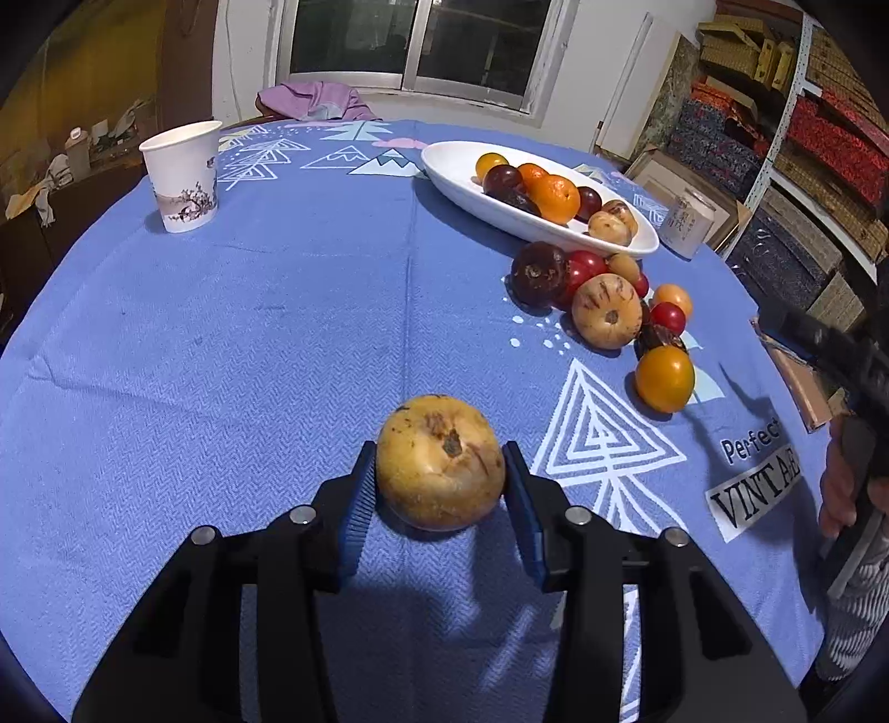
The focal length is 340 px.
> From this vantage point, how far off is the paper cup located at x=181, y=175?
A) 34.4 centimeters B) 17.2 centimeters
B
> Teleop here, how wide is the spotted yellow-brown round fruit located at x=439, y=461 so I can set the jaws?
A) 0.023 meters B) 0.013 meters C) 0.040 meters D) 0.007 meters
C
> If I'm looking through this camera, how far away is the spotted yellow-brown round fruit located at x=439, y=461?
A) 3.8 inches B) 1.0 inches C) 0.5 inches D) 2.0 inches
A
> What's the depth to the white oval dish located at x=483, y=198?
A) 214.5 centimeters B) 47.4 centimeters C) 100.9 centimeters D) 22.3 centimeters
D
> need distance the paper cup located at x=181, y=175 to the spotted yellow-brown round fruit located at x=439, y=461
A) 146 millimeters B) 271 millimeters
B
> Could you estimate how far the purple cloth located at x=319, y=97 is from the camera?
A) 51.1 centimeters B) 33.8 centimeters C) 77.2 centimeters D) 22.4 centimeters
C
